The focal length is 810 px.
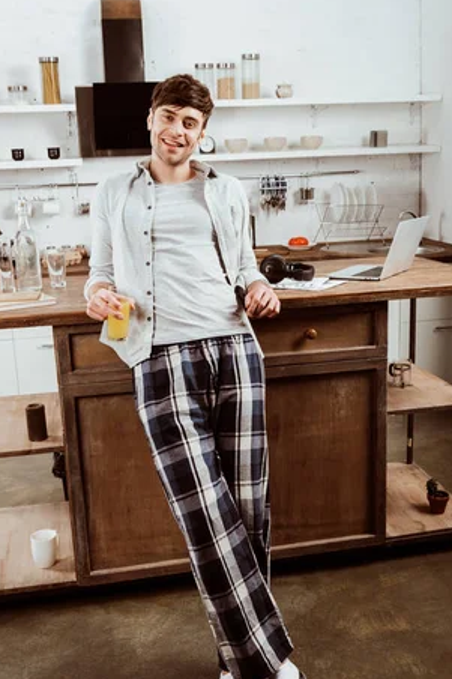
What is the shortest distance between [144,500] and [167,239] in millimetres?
957

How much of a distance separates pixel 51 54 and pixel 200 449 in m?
3.49

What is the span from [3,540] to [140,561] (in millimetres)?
622

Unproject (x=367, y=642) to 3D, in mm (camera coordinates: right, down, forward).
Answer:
(439, 941, 2521)

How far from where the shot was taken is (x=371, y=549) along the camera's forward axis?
9.95 ft

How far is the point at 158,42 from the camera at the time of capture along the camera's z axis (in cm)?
493

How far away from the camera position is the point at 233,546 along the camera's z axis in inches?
84.4

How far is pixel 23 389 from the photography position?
454 centimetres

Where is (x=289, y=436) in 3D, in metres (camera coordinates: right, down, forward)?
(0.22, 0.33, 2.79)

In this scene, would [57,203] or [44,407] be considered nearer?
[44,407]

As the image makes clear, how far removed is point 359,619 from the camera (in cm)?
264

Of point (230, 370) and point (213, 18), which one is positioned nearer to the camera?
point (230, 370)

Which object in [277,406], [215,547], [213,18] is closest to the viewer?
[215,547]

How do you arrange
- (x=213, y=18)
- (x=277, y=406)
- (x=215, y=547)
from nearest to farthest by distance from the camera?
1. (x=215, y=547)
2. (x=277, y=406)
3. (x=213, y=18)

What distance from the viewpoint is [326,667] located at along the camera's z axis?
7.88 ft

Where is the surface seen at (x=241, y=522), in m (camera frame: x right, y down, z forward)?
(0.04, 0.49, 2.18)

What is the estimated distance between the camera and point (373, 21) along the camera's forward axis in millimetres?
5153

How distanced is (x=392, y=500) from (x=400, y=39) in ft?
10.6

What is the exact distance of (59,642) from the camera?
102 inches

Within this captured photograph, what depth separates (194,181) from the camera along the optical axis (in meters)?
2.29

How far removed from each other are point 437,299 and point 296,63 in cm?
173

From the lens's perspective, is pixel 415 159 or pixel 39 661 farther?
pixel 415 159

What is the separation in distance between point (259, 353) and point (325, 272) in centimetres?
93
